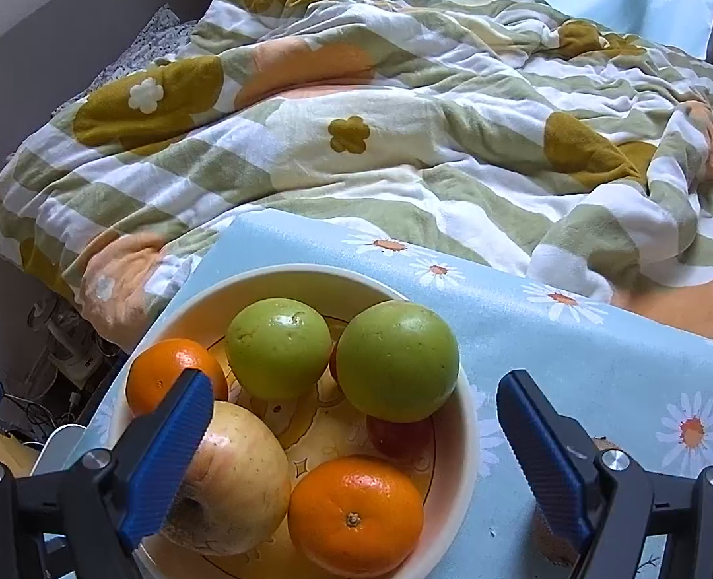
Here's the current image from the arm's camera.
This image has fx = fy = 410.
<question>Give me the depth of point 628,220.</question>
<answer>It's roughly 0.365 metres from the lens.</answer>
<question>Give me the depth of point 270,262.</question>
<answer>It's roughly 0.289 metres from the lens.</answer>
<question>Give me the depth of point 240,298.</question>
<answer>It's roughly 0.240 metres from the lens.</answer>
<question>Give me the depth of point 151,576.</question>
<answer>It's roughly 0.176 metres from the lens.</answer>
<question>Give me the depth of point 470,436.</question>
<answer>It's roughly 0.167 metres from the lens.</answer>
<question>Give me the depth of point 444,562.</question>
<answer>It's roughly 0.167 metres from the lens.</answer>
